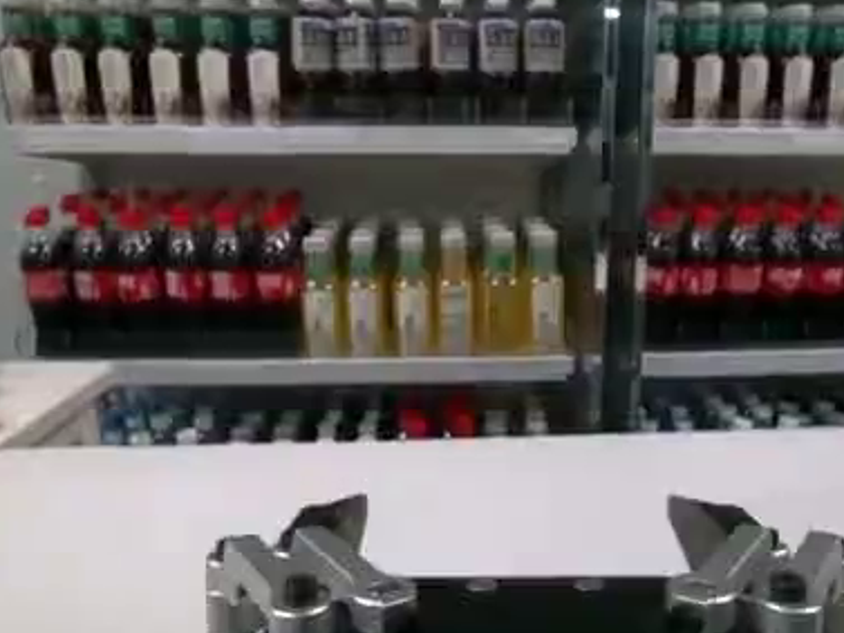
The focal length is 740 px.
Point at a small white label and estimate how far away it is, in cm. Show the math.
Pixel: (164, 59)
Edge pixels: (164, 50), (167, 121)
Size in the image = √((167 - 164)² + (121 - 50)²) = 71 px
True size ≈ 10.5 cm
Depth = focal length × true size / size in the image = 740 × 10.5 / 71 = 109.4 cm
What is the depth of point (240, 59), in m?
1.141
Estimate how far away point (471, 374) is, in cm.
118.3
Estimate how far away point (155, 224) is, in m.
1.163
